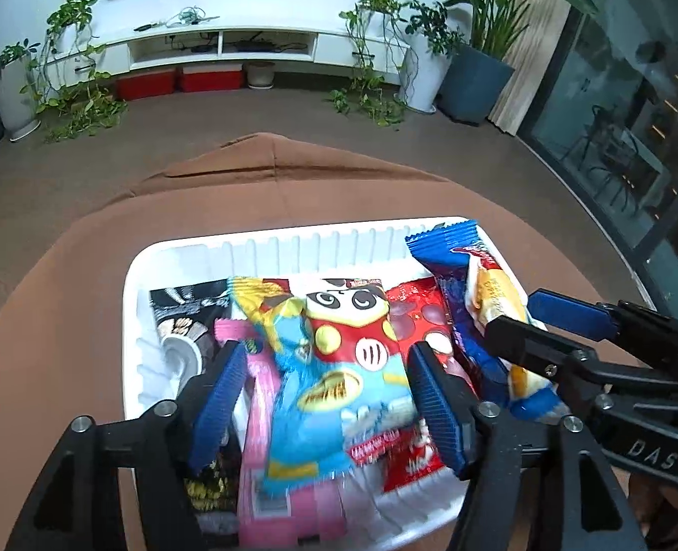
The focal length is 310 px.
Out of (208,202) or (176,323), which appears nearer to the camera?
(176,323)

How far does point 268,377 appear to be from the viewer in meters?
0.14

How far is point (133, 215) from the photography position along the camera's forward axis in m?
0.23

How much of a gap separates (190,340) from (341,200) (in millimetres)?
197

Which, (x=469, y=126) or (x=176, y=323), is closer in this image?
(x=176, y=323)

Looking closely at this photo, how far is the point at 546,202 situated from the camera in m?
1.61

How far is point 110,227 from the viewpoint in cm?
21.8

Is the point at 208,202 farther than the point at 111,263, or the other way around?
the point at 208,202

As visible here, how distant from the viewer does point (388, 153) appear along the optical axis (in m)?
1.43

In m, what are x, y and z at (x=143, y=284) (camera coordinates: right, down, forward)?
(-0.124, 0.006, 0.166)

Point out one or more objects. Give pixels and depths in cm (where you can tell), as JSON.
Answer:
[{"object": "white tray", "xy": [285, 248], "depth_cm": 20.4}, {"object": "black pack", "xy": [185, 312], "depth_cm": 17.1}, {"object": "panda snack bag", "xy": [336, 368], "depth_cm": 12.1}, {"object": "red pack", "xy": [410, 318]}, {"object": "pink pack", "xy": [286, 502], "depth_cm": 11.0}]

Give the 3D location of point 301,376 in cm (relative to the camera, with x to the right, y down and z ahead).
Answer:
(-1.6, 4.3, 12.6)

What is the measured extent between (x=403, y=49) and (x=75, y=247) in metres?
2.07

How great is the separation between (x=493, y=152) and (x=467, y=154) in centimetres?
34.9

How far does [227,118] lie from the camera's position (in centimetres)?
138.0

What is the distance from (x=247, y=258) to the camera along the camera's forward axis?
0.648ft

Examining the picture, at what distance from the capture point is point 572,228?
5.032 feet

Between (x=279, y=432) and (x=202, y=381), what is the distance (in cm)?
4.3
